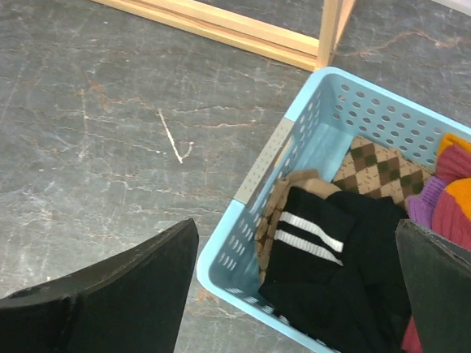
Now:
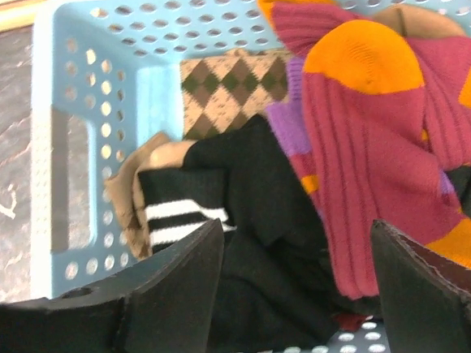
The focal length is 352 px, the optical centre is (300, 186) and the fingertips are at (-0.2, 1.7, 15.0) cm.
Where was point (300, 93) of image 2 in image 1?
[430, 201]
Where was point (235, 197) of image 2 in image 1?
[354, 241]
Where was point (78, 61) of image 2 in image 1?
[314, 103]
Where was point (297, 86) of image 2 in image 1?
[427, 195]
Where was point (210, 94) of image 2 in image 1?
[366, 166]
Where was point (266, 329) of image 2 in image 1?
[350, 338]
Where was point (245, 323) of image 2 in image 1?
[338, 326]
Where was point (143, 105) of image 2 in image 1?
[312, 144]
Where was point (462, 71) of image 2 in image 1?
out of view
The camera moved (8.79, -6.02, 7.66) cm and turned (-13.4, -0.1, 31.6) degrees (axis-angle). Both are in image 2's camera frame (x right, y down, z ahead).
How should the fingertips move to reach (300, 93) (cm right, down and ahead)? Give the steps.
In image 1: (430, 201)
Lens distortion: small
With the camera's turn undone = (430, 201) rotated by (13.4, 0.1, -31.6) degrees = (401, 48)
Shift in x = 401 - 300 = 101 px
Pixels from centre = 401 - 300 = 101 px
Depth = (focal length × move right - pixels from centre × move ahead) / shift = (352 × 8.79 - 101 × 7.66) / 101 = (3094.08 - 773.66) / 101 = 2320.42 / 101 = 23.0 cm
Right of the camera = (x - centre x) × depth / focal length = (300 - 300) × 23.0 / 352 = 0.0 cm
Down from the camera = (y - centre y) × depth / focal length = (93 - 186) × 23.0 / 352 = -6.1 cm
Offset = (right, down, depth) - fingertips = (0.0, -6.1, 23.0) - (-0.2, 1.7, 15.0) = (0.2, -7.8, 8.0) cm
Would closing now pinch that exact spot? no
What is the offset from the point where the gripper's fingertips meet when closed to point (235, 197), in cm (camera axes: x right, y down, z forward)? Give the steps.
In image 1: (354, 241)
Lens distortion: small
With the camera's turn undone = (354, 241) rotated by (13.4, 0.1, -31.6) degrees = (353, 126)
Shift in x = 353 - 235 = 118 px
Pixels from centre = 353 - 300 = 53 px
Depth = (focal length × move right - pixels from centre × move ahead) / shift = (352 × 8.79 - 53 × 7.66) / 118 = (3094.08 - 405.98) / 118 = 2688.1 / 118 = 22.8 cm
Right of the camera = (x - centre x) × depth / focal length = (235 - 300) × 22.8 / 352 = -4.2 cm
Down from the camera = (y - centre y) × depth / focal length = (197 - 186) × 22.8 / 352 = 0.7 cm
Offset = (right, down, depth) - fingertips = (-4.2, 0.7, 22.8) - (-0.2, 1.7, 15.0) = (-4.0, -1.0, 7.8) cm
Would closing now pinch that exact spot? no
